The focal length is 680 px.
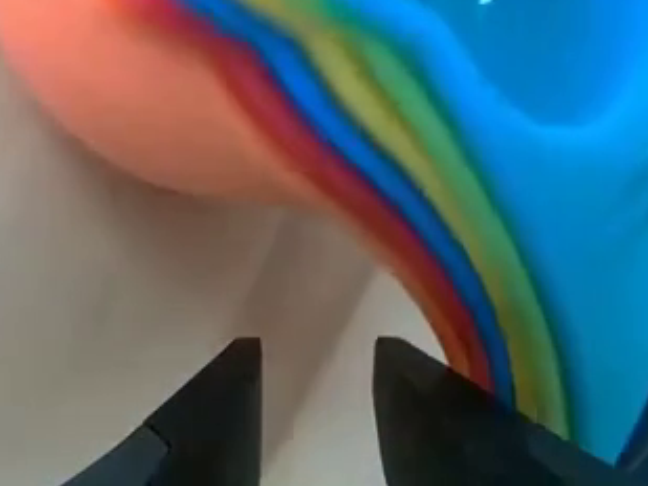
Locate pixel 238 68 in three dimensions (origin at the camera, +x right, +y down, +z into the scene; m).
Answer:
(-0.008, -0.017, 0.066)

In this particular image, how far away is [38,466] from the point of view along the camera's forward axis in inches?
4.09

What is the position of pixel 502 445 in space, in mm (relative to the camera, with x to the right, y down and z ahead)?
(18, 21, 71)

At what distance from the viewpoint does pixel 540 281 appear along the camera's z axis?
8.1cm

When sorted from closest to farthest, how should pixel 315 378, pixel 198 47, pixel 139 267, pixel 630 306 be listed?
pixel 198 47 → pixel 630 306 → pixel 139 267 → pixel 315 378

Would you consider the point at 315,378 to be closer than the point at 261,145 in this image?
No

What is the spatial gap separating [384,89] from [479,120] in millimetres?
11

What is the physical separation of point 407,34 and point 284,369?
90 mm

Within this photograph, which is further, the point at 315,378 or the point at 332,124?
the point at 315,378

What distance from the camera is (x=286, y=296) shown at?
0.14 m

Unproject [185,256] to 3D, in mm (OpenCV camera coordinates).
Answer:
(-25, 2, 121)

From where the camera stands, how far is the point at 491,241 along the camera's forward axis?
7.7 cm

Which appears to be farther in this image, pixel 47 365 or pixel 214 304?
pixel 214 304

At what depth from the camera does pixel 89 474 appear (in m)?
0.06

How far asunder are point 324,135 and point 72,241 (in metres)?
0.06

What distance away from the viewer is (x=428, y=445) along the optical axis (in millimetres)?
82

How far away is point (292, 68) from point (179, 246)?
6.2 centimetres

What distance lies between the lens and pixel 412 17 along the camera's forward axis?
0.208 ft

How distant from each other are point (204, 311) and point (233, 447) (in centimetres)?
5.5

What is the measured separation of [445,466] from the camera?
0.08 meters

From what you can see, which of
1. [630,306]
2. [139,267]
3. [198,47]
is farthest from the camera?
[139,267]

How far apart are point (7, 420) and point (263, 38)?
0.07 m

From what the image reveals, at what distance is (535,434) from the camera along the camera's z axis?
0.245 ft
